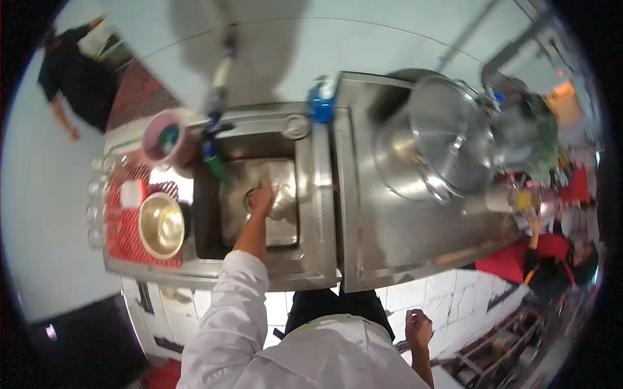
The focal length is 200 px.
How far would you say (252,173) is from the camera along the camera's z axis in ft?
3.429

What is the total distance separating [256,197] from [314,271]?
0.940ft

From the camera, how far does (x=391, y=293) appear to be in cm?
137.5

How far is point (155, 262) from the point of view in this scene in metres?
0.532

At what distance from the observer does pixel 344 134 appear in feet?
1.896

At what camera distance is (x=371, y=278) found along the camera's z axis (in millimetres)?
554

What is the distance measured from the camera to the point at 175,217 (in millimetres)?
539

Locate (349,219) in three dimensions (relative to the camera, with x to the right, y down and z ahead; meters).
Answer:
(0.119, 0.069, 0.560)

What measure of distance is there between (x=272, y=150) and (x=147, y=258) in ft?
2.987

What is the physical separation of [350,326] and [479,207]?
26.72 inches

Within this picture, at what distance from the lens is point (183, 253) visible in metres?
0.542

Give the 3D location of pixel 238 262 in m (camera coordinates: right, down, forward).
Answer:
(-0.149, 0.145, 0.394)

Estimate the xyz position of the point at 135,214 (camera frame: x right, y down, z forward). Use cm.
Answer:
(-64.3, 7.1, 54.2)

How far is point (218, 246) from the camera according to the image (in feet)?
2.580

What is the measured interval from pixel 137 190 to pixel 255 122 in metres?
0.454

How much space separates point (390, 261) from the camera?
574mm
